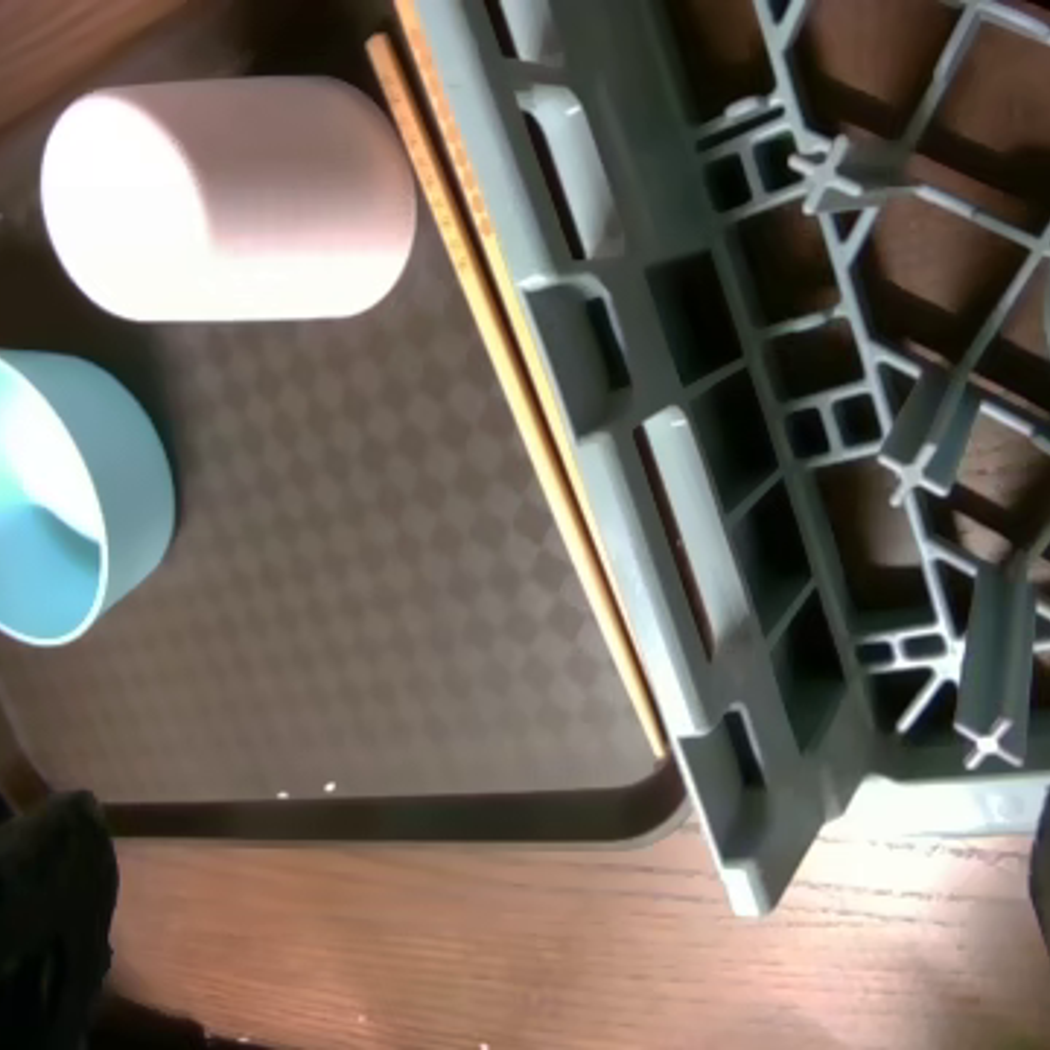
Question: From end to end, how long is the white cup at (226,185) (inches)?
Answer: 4.0

